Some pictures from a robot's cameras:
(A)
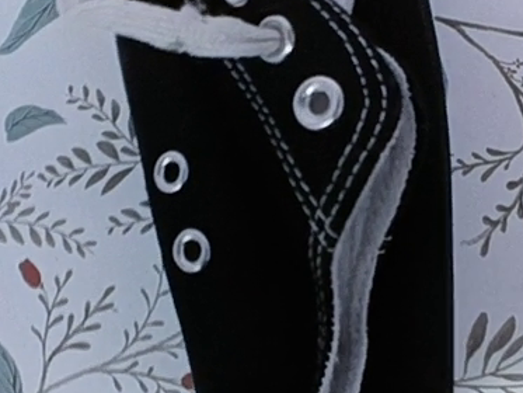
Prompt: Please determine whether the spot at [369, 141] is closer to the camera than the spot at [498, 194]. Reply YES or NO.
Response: YES

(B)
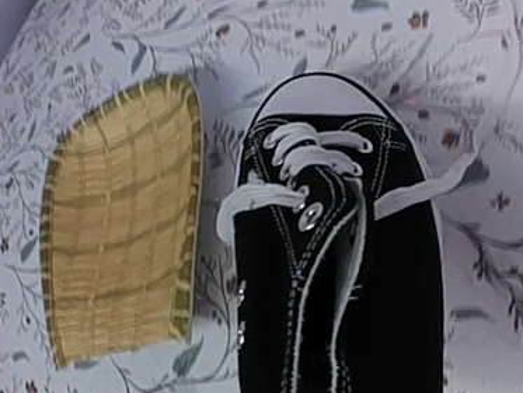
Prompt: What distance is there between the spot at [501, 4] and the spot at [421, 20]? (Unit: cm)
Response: 5.8 cm

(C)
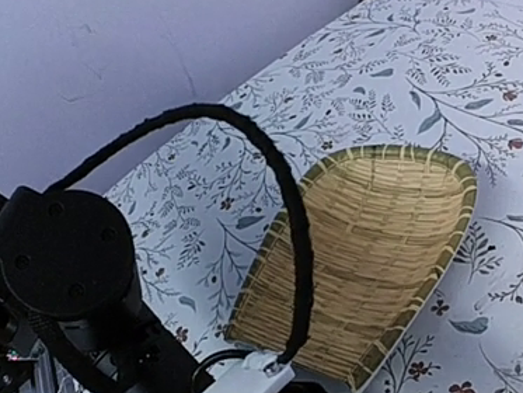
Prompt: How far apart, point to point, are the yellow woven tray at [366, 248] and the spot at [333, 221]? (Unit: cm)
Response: 4.4 cm

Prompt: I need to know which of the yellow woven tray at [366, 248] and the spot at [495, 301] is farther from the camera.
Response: The yellow woven tray at [366, 248]

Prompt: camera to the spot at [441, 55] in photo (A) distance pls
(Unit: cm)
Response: 13.5 cm

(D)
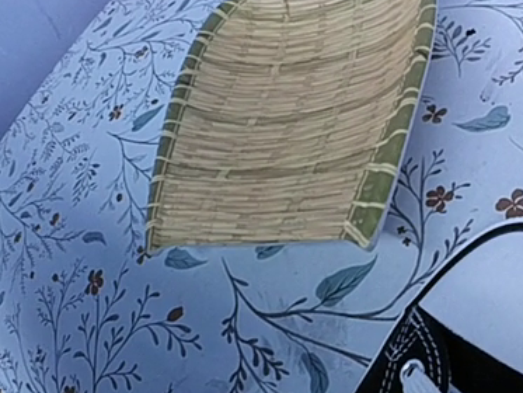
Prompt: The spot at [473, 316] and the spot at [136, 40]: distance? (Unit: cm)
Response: 42.9 cm

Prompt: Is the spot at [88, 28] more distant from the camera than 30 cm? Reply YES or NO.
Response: YES

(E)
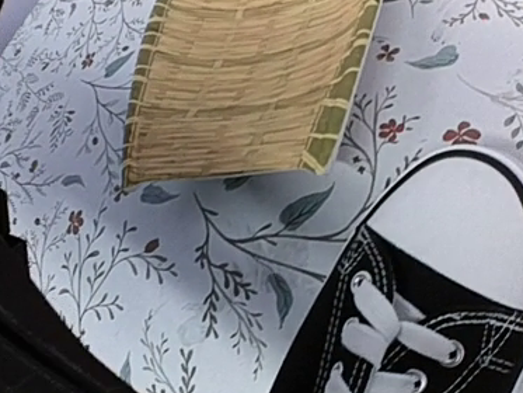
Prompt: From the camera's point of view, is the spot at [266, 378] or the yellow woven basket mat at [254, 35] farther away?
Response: The yellow woven basket mat at [254, 35]

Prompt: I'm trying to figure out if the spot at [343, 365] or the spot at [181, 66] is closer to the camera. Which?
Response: The spot at [343, 365]

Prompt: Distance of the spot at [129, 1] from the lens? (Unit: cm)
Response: 40.9 cm

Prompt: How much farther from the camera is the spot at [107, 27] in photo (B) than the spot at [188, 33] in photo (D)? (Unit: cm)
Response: 10.1 cm

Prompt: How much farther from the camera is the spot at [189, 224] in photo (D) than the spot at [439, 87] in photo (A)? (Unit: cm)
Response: 10.7 cm

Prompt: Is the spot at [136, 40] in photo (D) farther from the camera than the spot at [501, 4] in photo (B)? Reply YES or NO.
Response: YES

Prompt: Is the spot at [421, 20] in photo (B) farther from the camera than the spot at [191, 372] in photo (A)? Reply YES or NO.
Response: YES

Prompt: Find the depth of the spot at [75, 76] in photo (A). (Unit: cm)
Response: 14.3 cm

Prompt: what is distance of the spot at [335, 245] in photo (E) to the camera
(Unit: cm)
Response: 21.8 cm

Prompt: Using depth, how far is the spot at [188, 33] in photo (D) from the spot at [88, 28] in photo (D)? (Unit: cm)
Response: 23.7 cm

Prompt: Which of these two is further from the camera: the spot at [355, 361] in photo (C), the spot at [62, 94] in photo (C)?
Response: The spot at [62, 94] in photo (C)

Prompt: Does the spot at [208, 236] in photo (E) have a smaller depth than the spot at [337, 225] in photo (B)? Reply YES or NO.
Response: NO

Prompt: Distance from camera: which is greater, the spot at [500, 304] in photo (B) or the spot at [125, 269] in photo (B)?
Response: The spot at [125, 269] in photo (B)

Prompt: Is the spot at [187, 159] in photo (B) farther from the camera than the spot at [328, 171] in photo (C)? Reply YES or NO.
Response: NO

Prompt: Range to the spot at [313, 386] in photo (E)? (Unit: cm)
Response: 16.4 cm

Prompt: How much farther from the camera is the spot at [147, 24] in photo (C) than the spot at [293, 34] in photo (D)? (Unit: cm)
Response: 39.1 cm

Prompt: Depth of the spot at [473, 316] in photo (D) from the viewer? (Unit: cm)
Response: 13.4 cm

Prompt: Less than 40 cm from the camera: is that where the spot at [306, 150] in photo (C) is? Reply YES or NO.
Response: NO

